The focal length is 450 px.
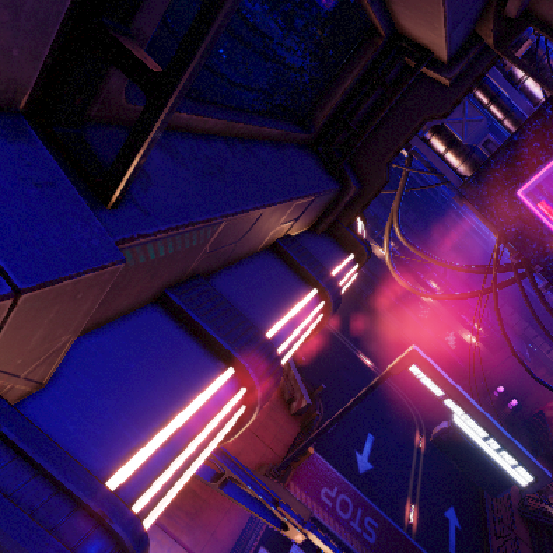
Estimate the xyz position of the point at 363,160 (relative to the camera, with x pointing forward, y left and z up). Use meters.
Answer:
(5.73, -1.13, 1.45)

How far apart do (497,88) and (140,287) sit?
1100cm

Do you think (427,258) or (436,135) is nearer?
(436,135)

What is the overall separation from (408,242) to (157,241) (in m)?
11.1

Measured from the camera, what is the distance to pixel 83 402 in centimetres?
205

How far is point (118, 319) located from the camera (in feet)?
8.38

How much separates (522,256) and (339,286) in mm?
8153

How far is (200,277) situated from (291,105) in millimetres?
2128

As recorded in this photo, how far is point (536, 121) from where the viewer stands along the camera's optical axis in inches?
368

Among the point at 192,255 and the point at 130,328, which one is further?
the point at 192,255

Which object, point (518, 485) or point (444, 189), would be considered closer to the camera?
point (518, 485)

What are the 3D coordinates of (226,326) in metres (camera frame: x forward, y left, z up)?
(2.91, 0.30, -0.33)

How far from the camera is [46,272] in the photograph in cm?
141

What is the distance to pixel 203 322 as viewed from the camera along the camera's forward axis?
2.81m

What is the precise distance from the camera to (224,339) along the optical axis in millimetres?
2806

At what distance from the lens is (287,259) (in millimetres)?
4497

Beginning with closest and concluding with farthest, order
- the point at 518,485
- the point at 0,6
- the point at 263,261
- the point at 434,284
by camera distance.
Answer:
the point at 0,6, the point at 263,261, the point at 518,485, the point at 434,284

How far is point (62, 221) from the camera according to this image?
1564mm

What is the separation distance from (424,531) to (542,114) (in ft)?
55.3

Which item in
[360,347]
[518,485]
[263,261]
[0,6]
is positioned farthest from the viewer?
[360,347]

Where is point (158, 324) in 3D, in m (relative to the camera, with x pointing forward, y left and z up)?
(2.72, 0.66, -0.29)

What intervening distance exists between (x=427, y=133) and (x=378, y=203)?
20.5m

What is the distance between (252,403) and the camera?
9.22ft
